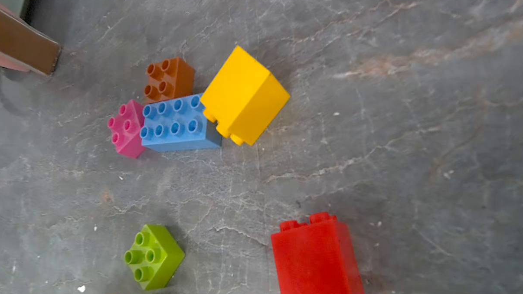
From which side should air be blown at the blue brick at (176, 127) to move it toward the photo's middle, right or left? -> Left.
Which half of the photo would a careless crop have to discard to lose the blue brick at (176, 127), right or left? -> Left.
